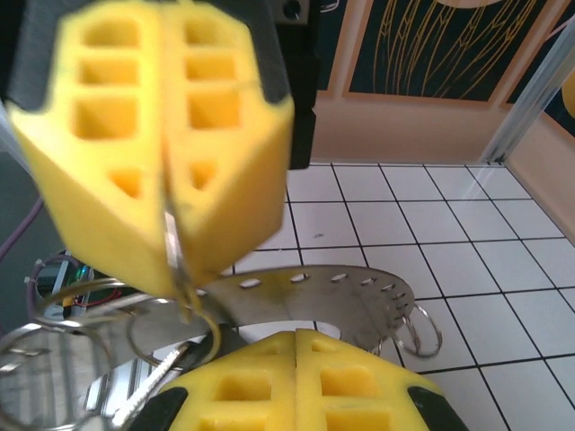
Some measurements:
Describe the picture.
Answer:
Two yellow gripper fingers are close to a curved, perforated metal piece with wire rings, above a white surface with a dark grid of lines.
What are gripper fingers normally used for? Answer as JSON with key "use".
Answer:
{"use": "grasping and holding objects"}
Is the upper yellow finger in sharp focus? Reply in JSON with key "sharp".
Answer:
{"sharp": false}
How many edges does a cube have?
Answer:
A cube has 12 edges.
Is pixel (431, 95) or is pixel (308, 72) the farther one from the camera?
Answer:
pixel (431, 95)
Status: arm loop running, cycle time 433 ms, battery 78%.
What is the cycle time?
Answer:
The cycle time is 433 ms.
Is pixel (85, 113) less than 0.1 m away from where the picture was taken? Reply YES or NO.
Answer:
YES
How far off is the point near (420, 332) from whoever took this picture in metres? Roughly is fine. Digits only.
Answer:
0.47
